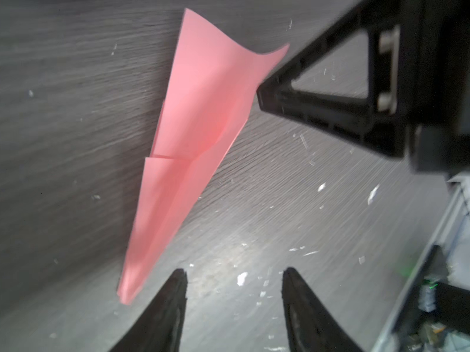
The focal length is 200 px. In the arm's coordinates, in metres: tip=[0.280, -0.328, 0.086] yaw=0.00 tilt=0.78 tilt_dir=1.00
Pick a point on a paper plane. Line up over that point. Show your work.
Paper plane: at (197, 122)
Spot straight below the gripper: (188, 251)
Offset right in the picture ≈ 0.004 m
Offset up in the picture ≈ 0.100 m
Picture right, in the arm's axes = (cos(yaw), sin(yaw)) = (cos(0.00), sin(0.00)) = (1.000, 0.000)
Picture up, in the arm's axes = (-sin(yaw), cos(yaw)) = (0.000, 1.000)
Move = offset right * picture right + offset up * picture up = 0.004 * (1.000, 0.000) + 0.100 * (0.000, 1.000) = (0.004, 0.100) m
New position = tip + move = (0.280, -0.328) + (0.004, 0.100) = (0.284, -0.228) m
Length of the move = sqrt(0.004^2 + 0.100^2) = 0.100 m
Lined up to begin with (within 0.02 m)? 0.100 >= 0.02, so no
